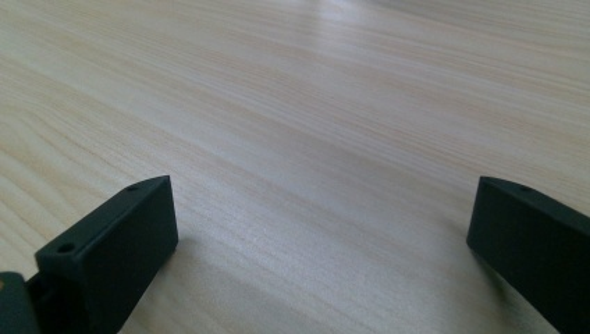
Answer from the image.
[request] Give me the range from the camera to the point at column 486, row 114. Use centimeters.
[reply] About 18.5 cm from the camera.
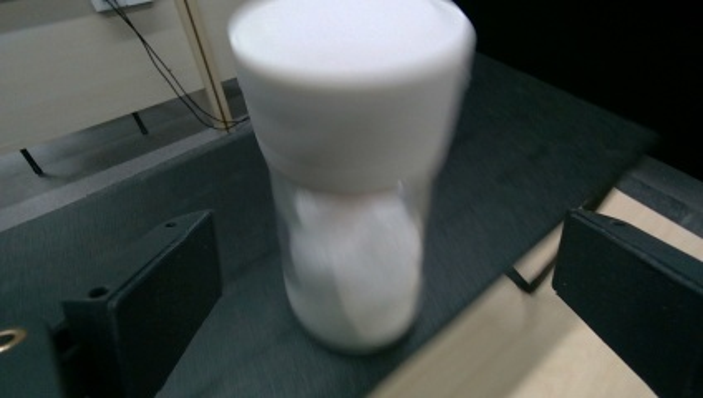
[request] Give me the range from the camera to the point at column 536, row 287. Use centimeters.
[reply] About 45.0 cm from the camera.
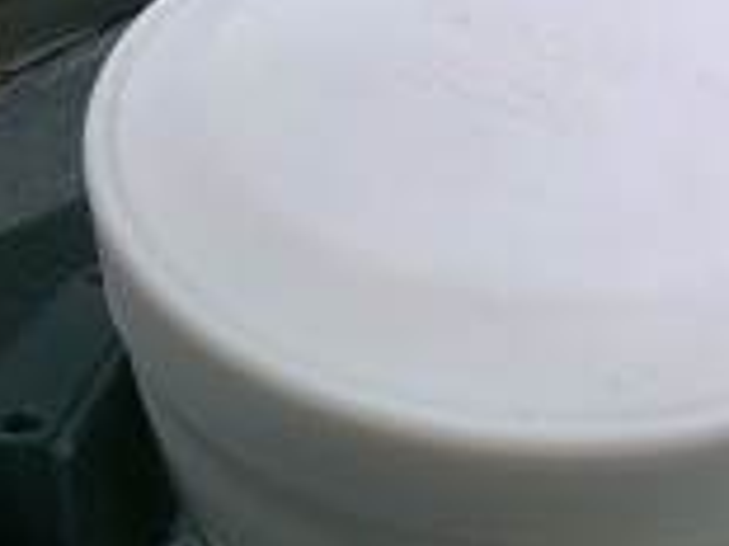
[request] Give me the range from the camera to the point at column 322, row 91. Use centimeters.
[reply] About 7.2 cm from the camera.
